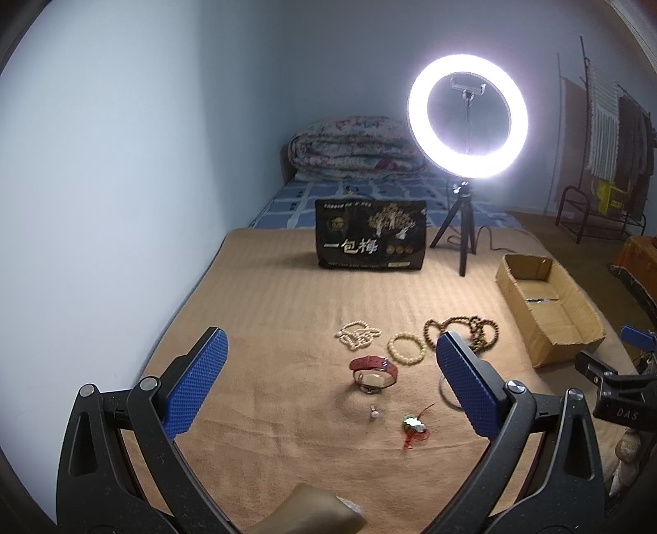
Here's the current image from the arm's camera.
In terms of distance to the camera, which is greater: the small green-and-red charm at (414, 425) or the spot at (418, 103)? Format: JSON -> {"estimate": "spot at (418, 103)"}
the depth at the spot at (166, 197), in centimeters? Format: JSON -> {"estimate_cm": 41.9}
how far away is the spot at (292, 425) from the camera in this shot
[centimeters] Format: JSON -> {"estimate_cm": 26.6}
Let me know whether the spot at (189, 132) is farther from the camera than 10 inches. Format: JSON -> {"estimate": true}
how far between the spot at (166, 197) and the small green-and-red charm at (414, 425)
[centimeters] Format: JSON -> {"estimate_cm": 56.3}
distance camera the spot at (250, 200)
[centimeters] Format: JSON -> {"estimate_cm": 85.5}
